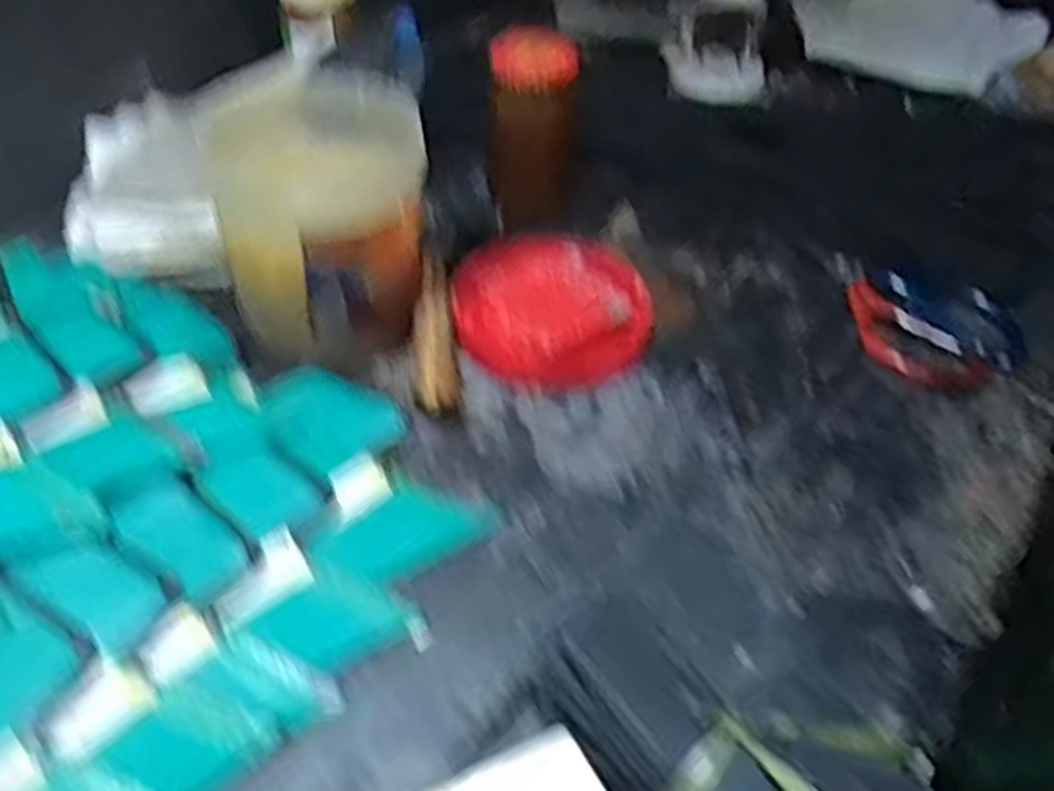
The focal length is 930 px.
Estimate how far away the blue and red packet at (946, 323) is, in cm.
60.0
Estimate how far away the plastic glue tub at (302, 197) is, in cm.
54.0
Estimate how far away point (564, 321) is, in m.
0.565
